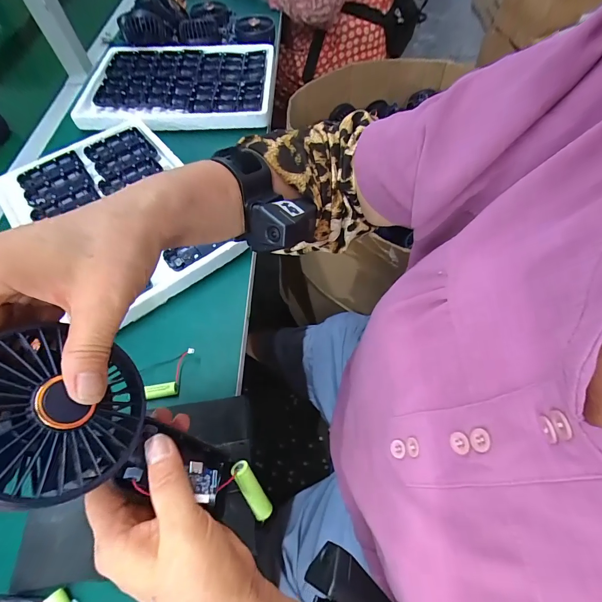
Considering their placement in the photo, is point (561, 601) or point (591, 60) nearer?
point (561, 601)

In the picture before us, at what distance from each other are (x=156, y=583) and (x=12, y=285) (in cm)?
16.4

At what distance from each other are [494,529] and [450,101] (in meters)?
0.258

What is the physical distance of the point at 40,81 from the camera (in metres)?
1.084

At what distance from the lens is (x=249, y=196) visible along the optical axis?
0.249 m

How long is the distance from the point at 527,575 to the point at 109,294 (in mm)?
241

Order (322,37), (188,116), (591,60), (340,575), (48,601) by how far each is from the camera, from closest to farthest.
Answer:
1. (591,60)
2. (340,575)
3. (48,601)
4. (188,116)
5. (322,37)

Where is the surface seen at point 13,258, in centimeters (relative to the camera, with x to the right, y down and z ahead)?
(-13.2, -1.9, 15.1)

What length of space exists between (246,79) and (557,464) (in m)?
0.705

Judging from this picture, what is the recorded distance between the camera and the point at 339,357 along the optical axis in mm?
654

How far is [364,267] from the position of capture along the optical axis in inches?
24.48

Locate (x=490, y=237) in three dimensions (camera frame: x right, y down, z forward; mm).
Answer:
(116, -39, 202)

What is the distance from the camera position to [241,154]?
250 millimetres

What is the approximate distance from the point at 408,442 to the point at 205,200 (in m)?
0.215

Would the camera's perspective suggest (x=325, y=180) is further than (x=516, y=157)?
Yes

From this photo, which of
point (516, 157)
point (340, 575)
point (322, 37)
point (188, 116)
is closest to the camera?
point (516, 157)

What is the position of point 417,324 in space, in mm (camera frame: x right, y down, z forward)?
(83, 17, 235)

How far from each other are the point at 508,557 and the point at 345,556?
4.65 inches

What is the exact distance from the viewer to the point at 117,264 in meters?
0.172

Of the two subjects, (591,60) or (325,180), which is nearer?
(591,60)

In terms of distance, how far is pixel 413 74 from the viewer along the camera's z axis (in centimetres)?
80.2

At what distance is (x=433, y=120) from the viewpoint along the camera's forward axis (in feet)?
0.747

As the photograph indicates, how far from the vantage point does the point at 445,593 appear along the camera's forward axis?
0.570 ft
